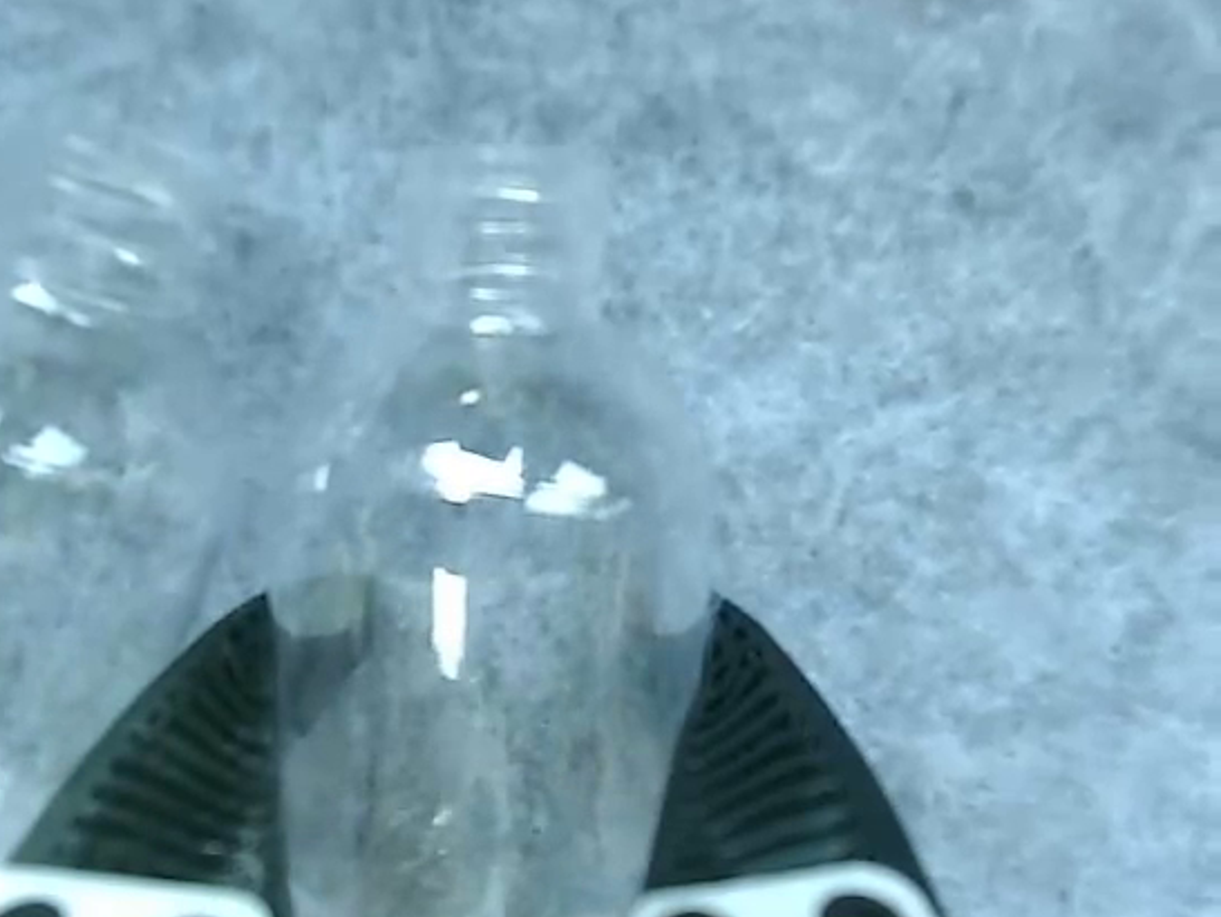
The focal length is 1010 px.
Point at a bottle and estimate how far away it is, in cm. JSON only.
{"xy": [493, 607], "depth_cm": 10.9}
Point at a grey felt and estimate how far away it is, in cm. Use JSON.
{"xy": [900, 99], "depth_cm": 10.1}
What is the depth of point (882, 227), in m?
0.105
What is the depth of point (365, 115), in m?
0.102
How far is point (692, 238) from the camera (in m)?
0.105
